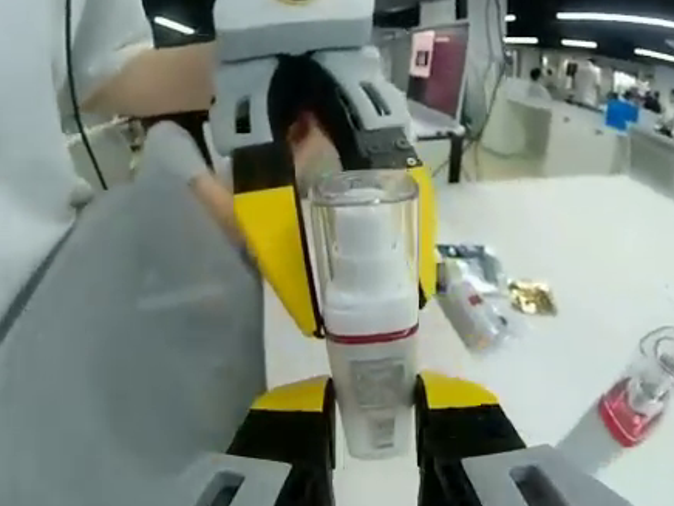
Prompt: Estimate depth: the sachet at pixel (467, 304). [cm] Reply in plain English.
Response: The camera is separated from the sachet at pixel (467, 304) by 33.3 cm.

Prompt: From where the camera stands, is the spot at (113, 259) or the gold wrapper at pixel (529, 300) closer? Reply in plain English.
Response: Between the gold wrapper at pixel (529, 300) and the spot at (113, 259), the nearer to the camera turns out to be the spot at (113, 259).

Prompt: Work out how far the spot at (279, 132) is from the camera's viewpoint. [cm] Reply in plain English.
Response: From where the picture was taken, the spot at (279, 132) is about 12.3 cm away.

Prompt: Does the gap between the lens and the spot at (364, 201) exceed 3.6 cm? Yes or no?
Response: yes

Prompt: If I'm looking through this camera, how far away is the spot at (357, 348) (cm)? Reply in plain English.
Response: The image puts the spot at (357, 348) at a depth of 9.0 cm.

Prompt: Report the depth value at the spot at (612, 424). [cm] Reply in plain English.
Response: The distance from the camera to the spot at (612, 424) is 10.1 cm.

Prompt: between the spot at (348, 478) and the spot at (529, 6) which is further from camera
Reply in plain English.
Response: Of the spot at (348, 478) and the spot at (529, 6), the camera is farther from the spot at (529, 6).

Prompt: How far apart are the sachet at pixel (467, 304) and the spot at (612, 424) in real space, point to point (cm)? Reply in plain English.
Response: The spot at (612, 424) lies at a distance from the sachet at pixel (467, 304) of about 23.4 cm.

